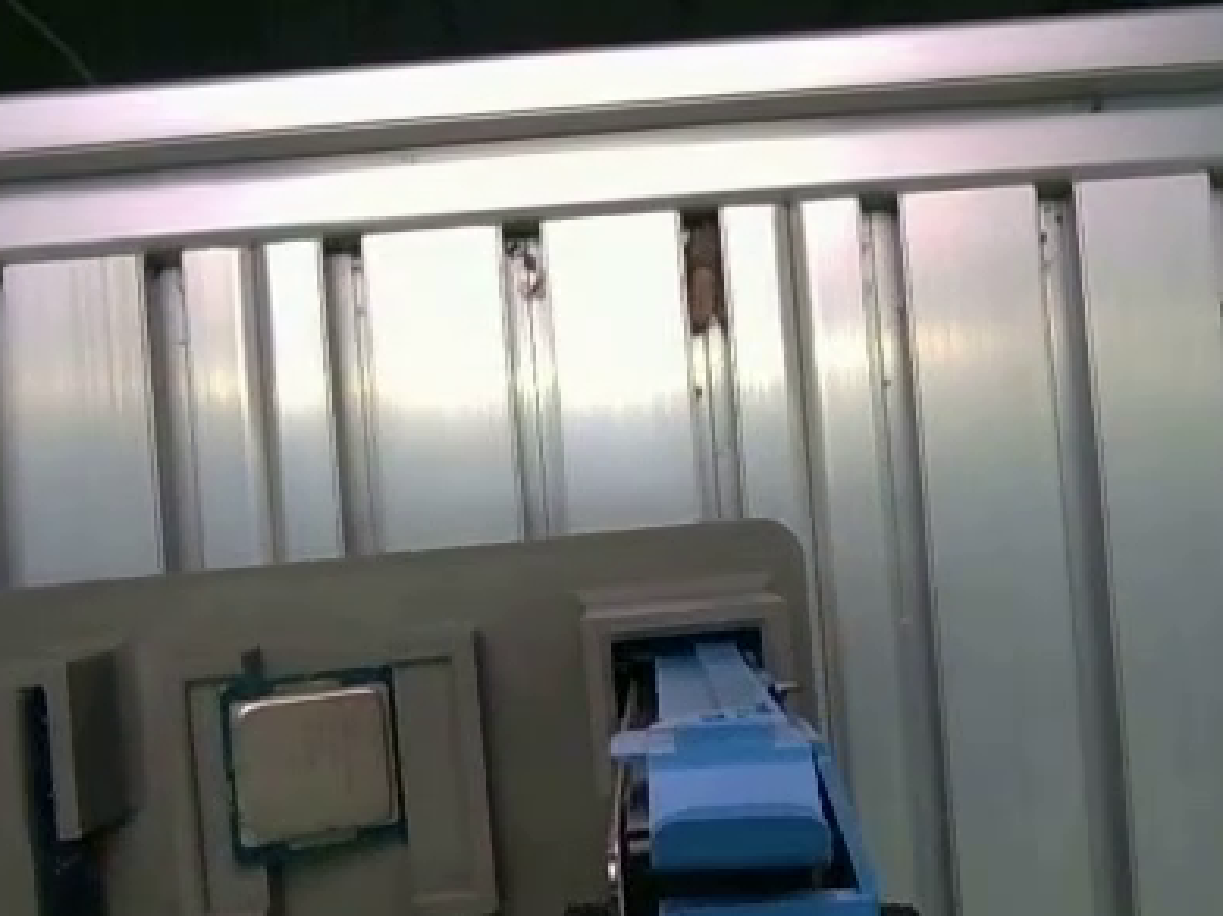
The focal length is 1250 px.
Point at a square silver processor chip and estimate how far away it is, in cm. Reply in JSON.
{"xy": [308, 748], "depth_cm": 25.6}
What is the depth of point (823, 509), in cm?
27.8
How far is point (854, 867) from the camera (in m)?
0.125
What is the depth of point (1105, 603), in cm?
28.0
